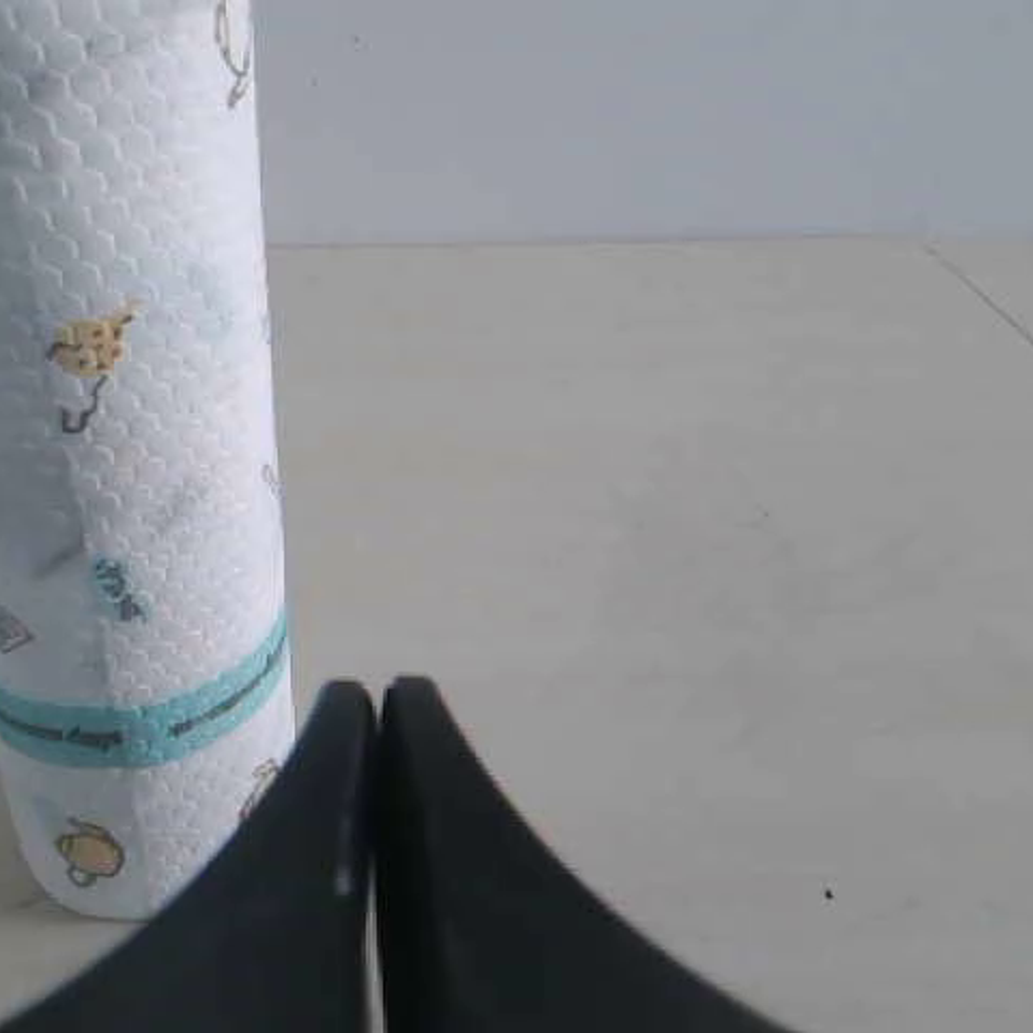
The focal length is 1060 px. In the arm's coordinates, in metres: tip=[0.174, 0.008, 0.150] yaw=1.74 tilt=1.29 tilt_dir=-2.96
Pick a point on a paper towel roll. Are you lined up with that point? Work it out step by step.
Paper towel roll: at (91, 431)
Where the gripper would land if lowered straight down: below the picture
Error right in the picture ≈ -0.057 m
Error up in the picture ≈ 0.094 m
Picture right, in the arm's axes = (cos(yaw), sin(yaw)) = (cos(1.74), sin(1.74)) = (-0.168, 0.986)
Picture up, in the arm's axes = (-sin(yaw), cos(yaw)) = (-0.986, -0.168)
Move = error right × picture right + error up × picture up = -0.057 × (-0.168, 0.986) + 0.094 × (-0.986, -0.168) = (-0.083, -0.072) m
Target = tip + move = (0.174, 0.008) + (-0.083, -0.072) = (0.091, -0.064) m
Distance to move = √((-0.083)² + (-0.072)²) = 0.110 m
Lined up (within 0.02 m)? 0.110 ≥ 0.02, so no
